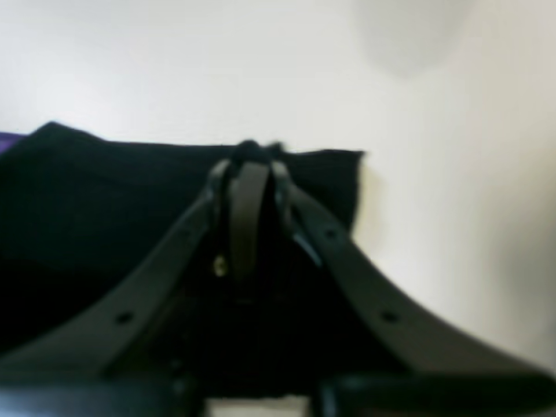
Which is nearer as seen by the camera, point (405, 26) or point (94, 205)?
point (94, 205)

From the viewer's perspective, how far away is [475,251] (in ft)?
0.644

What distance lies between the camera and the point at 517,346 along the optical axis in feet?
0.609

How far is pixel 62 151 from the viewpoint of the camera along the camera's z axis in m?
0.170

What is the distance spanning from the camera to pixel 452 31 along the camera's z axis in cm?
23.3

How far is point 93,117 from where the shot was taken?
196 mm

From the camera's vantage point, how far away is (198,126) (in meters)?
0.200

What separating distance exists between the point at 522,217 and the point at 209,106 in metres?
0.208

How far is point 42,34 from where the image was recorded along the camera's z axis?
0.207m

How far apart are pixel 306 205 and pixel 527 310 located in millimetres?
176

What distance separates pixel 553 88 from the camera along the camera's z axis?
0.228m

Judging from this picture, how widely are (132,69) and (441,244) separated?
0.741ft

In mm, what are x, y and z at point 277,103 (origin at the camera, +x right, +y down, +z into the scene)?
(-1, -69, 209)

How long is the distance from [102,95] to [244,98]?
0.302ft

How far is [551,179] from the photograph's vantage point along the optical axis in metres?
0.211

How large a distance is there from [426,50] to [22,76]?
27.5 cm

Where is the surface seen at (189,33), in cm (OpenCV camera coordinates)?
(-6.2, -12.1, 21.6)

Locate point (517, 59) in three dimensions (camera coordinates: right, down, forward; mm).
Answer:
(168, -105, 232)

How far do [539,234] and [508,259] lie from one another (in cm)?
2.7
